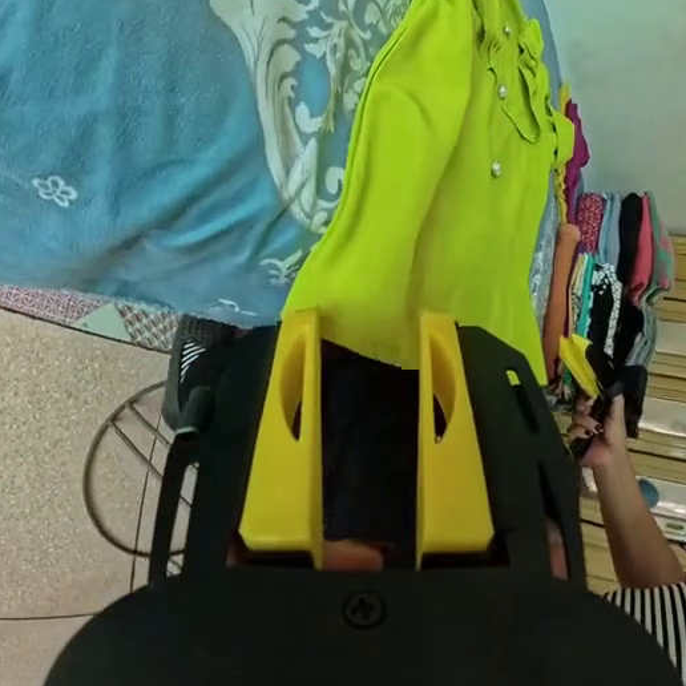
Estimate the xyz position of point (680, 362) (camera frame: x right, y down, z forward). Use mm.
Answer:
(1667, 115, 1390)

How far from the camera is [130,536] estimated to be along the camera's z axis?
0.713m

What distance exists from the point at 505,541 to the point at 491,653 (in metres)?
0.023

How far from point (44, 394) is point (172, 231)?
0.607 meters

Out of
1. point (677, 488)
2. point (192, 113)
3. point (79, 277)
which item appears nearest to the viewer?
point (192, 113)

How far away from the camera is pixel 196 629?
0.045 meters

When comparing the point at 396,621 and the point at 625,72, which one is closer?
the point at 396,621

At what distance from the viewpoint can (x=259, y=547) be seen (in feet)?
0.209

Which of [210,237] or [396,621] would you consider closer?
[396,621]

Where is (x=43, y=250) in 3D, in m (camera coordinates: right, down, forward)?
(-0.152, -0.045, 0.150)

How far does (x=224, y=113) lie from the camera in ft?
0.485

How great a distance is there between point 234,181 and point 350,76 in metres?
0.119

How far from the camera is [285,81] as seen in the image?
0.559 ft

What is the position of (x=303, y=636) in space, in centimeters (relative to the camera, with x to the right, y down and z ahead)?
(-0.6, 4.3, 4.6)

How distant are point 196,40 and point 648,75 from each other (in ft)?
4.687

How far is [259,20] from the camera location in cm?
14.6

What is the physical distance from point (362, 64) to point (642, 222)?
1593 millimetres

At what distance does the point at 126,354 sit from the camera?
2.238ft

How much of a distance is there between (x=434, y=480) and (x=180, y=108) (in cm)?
16.9

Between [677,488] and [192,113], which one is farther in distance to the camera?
[677,488]

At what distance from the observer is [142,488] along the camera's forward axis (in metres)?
0.735

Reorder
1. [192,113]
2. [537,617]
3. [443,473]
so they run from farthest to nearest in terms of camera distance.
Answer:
[192,113], [443,473], [537,617]

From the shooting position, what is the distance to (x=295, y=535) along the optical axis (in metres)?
0.064
